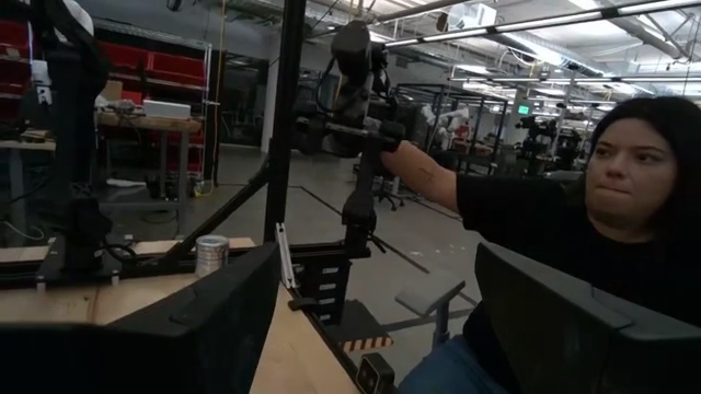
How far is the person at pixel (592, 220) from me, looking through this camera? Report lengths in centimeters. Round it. 61 cm
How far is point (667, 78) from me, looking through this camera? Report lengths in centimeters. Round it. 454 cm
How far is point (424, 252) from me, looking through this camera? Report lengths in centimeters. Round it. 350 cm
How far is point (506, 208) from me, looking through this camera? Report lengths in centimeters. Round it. 70 cm
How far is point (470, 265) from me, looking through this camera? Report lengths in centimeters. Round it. 333 cm
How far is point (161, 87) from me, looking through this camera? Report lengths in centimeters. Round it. 373 cm
